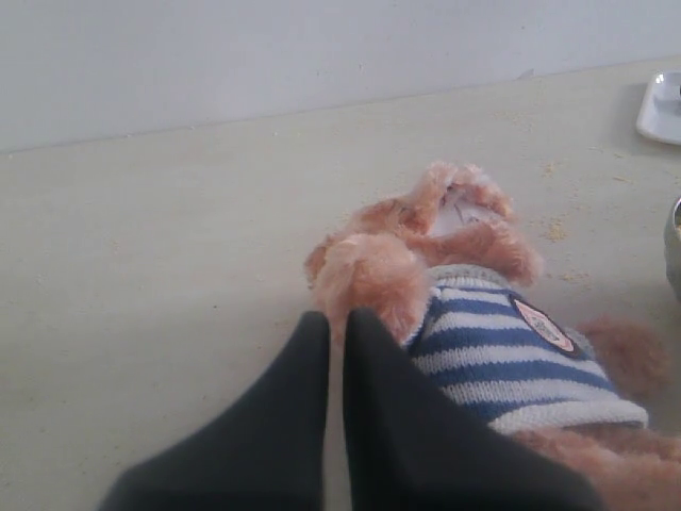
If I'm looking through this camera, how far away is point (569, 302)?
around 36.3 centimetres
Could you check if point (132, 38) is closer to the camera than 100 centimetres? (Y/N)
Y
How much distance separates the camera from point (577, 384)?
around 20.9 centimetres
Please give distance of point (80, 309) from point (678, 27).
around 79.0 centimetres
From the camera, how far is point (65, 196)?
around 54.9 centimetres
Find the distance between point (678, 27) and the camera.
around 70.4 centimetres
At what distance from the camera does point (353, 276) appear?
around 19.3 centimetres
